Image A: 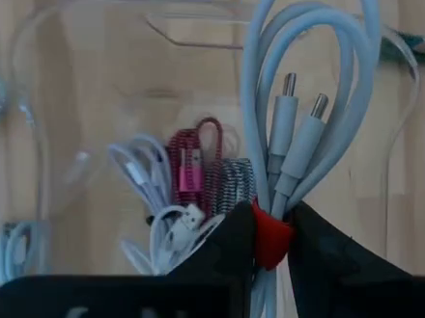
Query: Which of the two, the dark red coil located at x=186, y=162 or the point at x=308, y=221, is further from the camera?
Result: The dark red coil located at x=186, y=162
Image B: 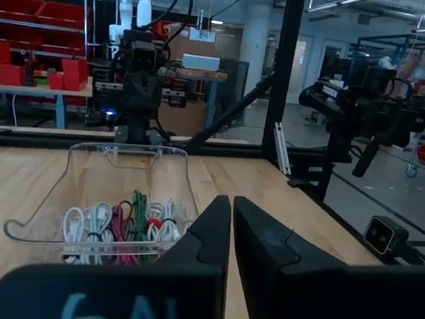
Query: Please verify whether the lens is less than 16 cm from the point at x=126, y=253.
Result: No
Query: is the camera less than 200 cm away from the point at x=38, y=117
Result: No
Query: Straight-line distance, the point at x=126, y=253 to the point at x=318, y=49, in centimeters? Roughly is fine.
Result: Approximately 482 cm
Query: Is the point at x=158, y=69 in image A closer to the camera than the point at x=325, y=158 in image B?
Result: Yes
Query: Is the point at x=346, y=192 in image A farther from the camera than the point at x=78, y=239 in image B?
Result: No
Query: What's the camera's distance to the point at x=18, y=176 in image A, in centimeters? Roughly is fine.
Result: Approximately 23 cm
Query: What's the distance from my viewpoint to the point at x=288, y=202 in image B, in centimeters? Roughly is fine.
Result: Approximately 58 cm
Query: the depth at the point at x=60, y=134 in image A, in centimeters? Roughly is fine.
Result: Approximately 23 cm
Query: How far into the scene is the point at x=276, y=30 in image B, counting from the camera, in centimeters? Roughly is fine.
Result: Approximately 409 cm
